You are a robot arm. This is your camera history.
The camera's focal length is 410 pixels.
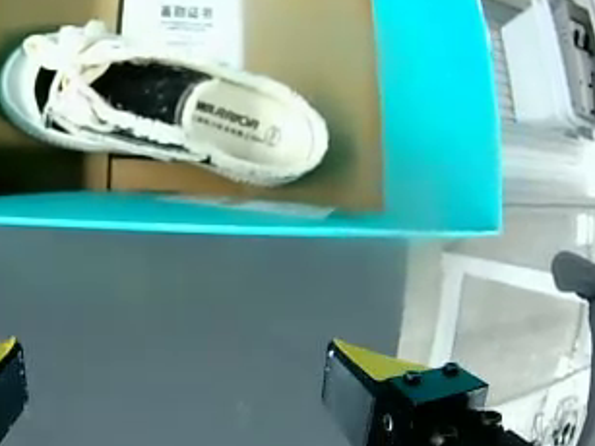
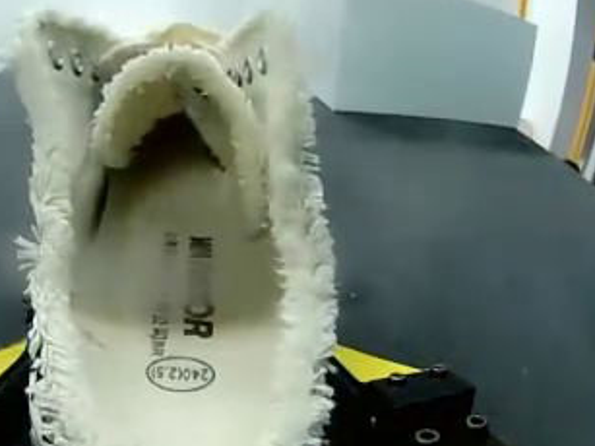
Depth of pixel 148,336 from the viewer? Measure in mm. 102
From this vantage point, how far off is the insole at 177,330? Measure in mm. 106
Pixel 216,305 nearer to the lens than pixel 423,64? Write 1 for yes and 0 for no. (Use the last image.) 1
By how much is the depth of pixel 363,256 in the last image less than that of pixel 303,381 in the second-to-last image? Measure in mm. 185
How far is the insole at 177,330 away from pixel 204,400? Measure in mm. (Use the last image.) 25
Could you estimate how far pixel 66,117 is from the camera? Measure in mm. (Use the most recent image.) 99
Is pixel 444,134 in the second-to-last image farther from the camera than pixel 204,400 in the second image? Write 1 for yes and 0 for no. 1
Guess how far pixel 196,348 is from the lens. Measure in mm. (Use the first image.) 344
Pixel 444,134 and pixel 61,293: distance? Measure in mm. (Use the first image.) 339
